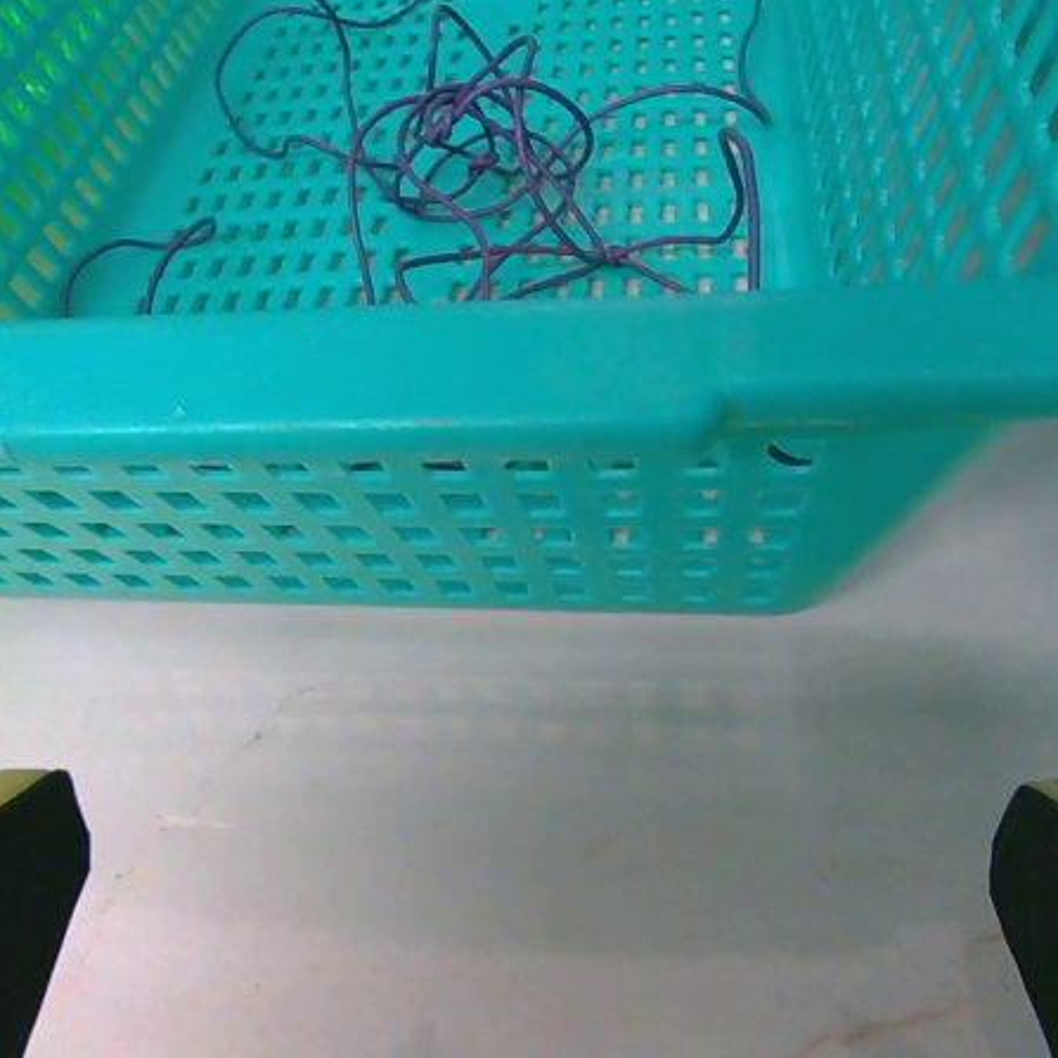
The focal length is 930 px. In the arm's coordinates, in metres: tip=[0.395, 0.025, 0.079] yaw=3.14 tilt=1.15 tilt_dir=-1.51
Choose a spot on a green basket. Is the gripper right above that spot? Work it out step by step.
Green basket: pixel (1026, 188)
Where the gripper would land: (590, 966)
Offset right in the image ≈ 0.069 m
Offset up in the image ≈ 0.077 m
Image right, in the arm's axes = (cos(yaw), sin(yaw)) = (cos(3.14), sin(3.14)) = (-1.000, 0.002)
Image up, in the arm's axes = (-sin(yaw), cos(yaw)) = (-0.002, -1.000)
Move = offset right × image right + offset up × image up = 0.069 × (-1.000, 0.002) + 0.077 × (-0.002, -1.000) = (-0.069, -0.077) m
Target = tip + move = (0.395, 0.025) + (-0.069, -0.077) = (0.326, -0.052) m
Length of the move = √((-0.069)² + (-0.077)²) = 0.103 m
Lined up (within 0.02 m)? 0.103 ≥ 0.02, so no
